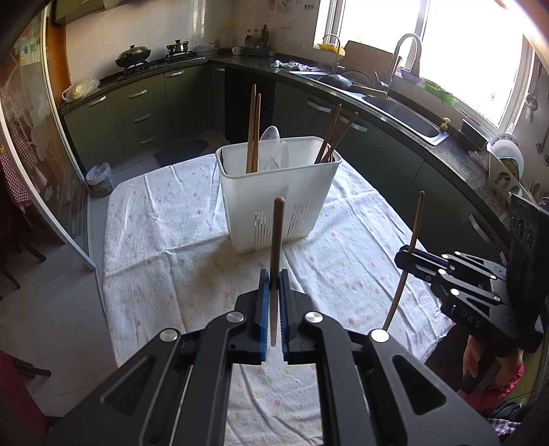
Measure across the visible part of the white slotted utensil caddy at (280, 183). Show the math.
Real size ≈ 14.1 cm
Endpoints: (222, 198), (337, 170)
Size in pixels = sqrt((337 - 222)^2 + (198 - 170)^2) = 118 px
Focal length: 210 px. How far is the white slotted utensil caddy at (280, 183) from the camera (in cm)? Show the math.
Distance from the camera = focal length * real size / size in pixels = 210 * 14.1 / 118 = 25.1 cm
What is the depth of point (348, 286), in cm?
30.8
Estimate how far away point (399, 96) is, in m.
0.884
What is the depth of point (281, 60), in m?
1.219
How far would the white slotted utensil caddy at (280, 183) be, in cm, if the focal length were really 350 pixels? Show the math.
Distance from the camera = focal length * real size / size in pixels = 350 * 14.1 / 118 = 41.8 cm
